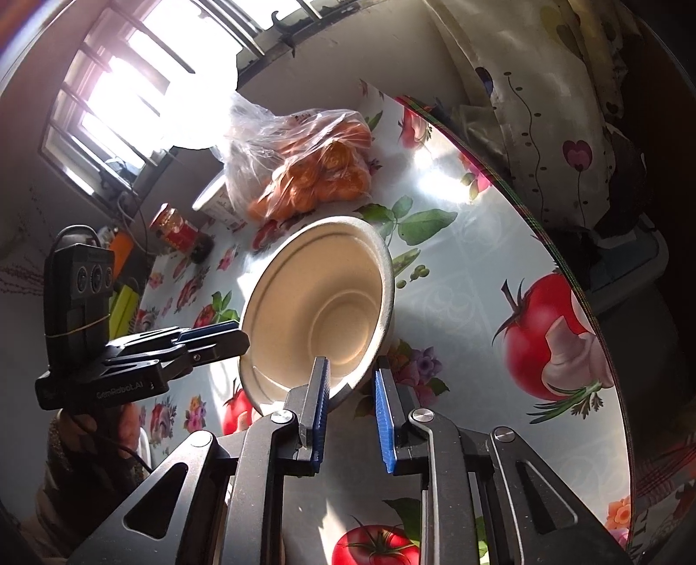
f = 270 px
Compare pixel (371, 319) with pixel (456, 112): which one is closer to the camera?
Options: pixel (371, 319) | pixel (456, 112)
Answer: pixel (371, 319)
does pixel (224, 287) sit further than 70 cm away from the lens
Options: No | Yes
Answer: No
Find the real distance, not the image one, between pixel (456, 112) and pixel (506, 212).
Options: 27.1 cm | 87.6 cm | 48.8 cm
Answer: 48.8 cm
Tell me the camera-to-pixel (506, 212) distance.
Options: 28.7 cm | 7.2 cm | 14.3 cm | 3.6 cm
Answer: 14.3 cm
